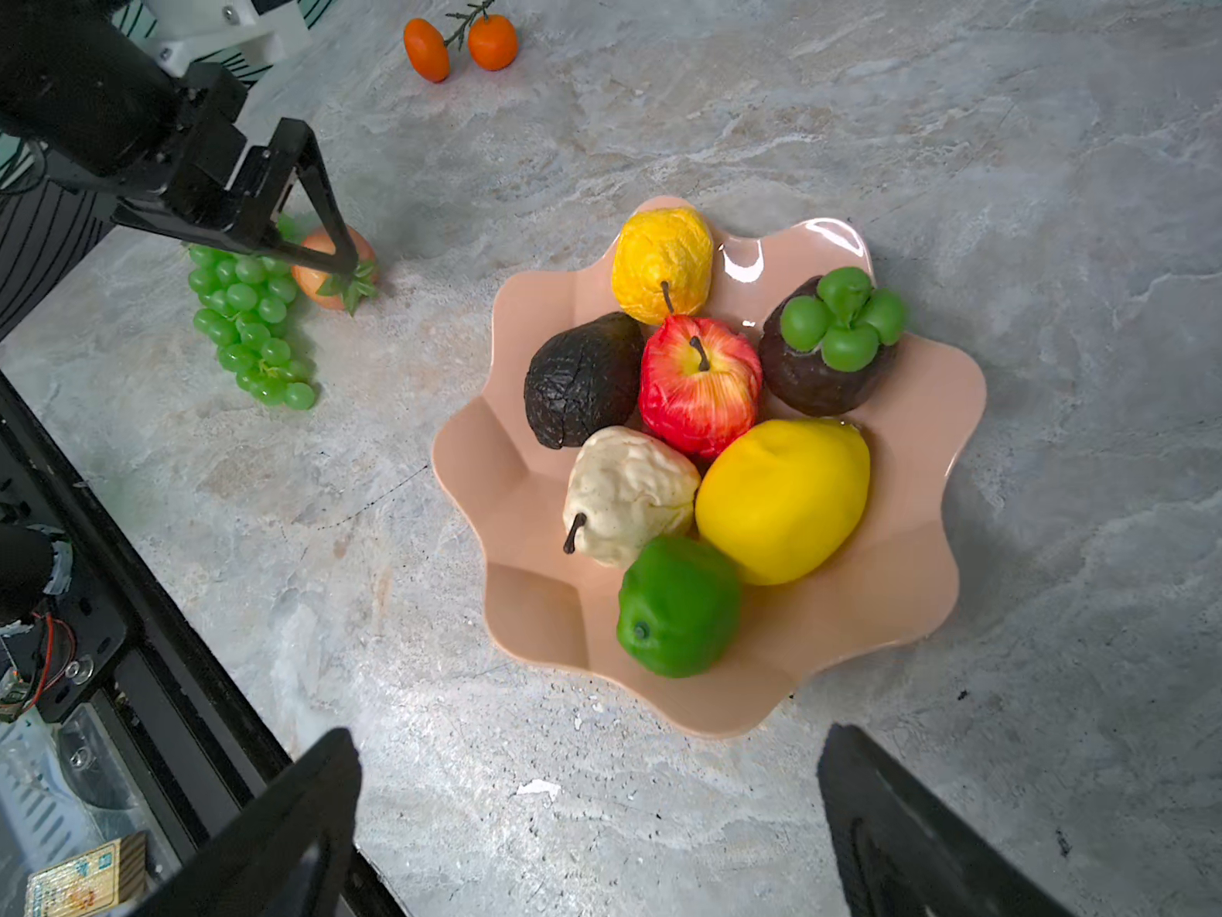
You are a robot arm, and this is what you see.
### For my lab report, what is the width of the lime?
Around 5.0 centimeters

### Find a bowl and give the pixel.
x=530, y=612

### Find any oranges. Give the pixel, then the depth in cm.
x=459, y=45, 49.0 centimeters

